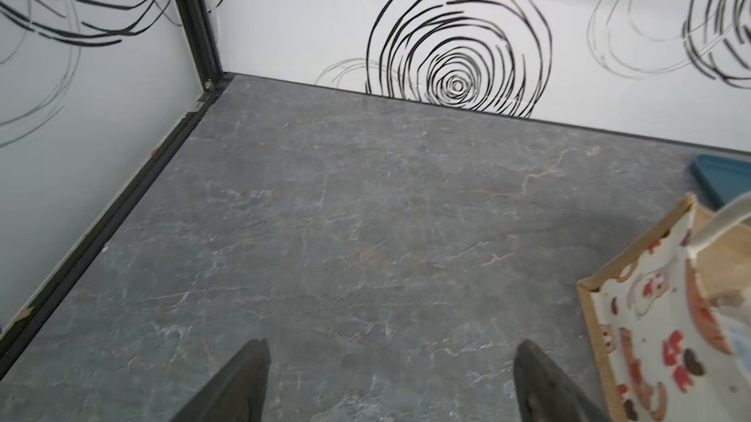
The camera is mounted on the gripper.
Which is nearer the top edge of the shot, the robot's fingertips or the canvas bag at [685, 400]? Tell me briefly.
The robot's fingertips are closer to the top edge than the canvas bag at [685, 400].
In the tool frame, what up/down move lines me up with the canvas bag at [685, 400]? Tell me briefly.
The gripper should go 0.137 m down.
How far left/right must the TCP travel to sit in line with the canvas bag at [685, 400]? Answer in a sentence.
Measured sideways from the fingers, the position of the canvas bag is 0.189 m to the right.
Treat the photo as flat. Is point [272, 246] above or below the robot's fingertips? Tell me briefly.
In the photo, point [272, 246] is above the robot's fingertips.
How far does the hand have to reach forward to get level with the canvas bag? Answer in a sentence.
Depth-wise, along the approach, the canvas bag lies in front of the fingers by 0.065 m.
